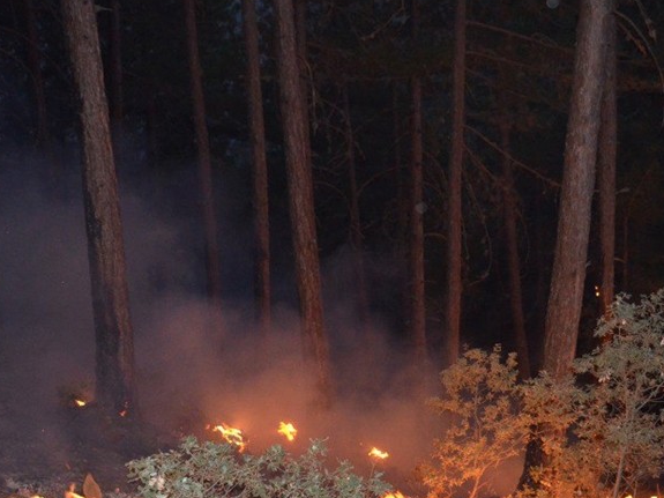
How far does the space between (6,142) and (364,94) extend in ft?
37.3

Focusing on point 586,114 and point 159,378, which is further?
point 159,378

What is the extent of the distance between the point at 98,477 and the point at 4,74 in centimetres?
2245

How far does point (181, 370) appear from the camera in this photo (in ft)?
62.7

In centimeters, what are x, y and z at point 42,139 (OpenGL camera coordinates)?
(-767, 289, -2430)

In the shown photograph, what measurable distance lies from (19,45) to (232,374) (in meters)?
15.2

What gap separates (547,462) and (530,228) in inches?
828

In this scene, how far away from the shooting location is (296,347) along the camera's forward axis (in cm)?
2096

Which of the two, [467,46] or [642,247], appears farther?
[642,247]

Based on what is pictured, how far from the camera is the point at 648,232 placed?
23180mm

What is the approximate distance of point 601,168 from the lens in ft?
52.6

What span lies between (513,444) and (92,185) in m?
6.50

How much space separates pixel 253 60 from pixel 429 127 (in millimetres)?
5931

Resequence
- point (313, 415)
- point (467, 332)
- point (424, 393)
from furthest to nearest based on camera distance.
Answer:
1. point (467, 332)
2. point (424, 393)
3. point (313, 415)

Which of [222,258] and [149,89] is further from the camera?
[222,258]

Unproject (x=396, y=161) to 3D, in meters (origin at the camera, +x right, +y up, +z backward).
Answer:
(1.96, 2.60, -25.95)

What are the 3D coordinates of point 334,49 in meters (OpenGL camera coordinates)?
(0.08, 3.91, -17.39)

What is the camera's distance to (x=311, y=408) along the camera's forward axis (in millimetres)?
16391

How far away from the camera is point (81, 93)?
11.8 m

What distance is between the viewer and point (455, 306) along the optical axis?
19.5 m

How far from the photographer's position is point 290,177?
50.3ft

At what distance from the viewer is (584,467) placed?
8.43 m

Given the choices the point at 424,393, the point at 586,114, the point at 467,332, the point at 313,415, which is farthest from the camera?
the point at 467,332
